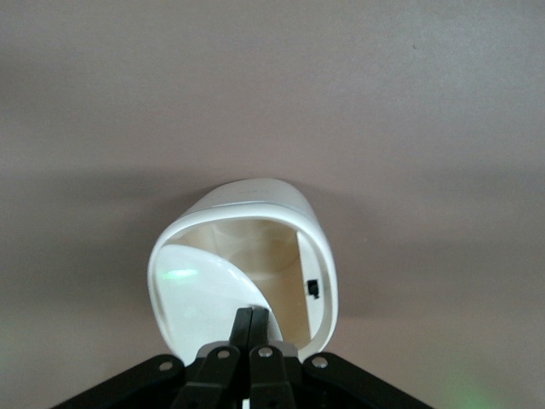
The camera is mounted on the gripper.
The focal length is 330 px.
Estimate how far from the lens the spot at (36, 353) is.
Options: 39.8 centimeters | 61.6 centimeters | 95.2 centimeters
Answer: 39.8 centimeters
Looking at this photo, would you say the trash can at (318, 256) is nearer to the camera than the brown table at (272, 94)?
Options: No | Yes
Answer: Yes
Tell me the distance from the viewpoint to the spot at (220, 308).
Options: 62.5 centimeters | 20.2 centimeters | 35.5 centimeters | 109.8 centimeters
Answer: 20.2 centimeters
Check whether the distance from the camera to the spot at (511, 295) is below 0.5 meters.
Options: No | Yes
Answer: Yes
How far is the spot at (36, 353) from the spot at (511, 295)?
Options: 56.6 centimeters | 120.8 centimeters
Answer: 56.6 centimeters
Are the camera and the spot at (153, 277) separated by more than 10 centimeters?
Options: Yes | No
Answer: Yes
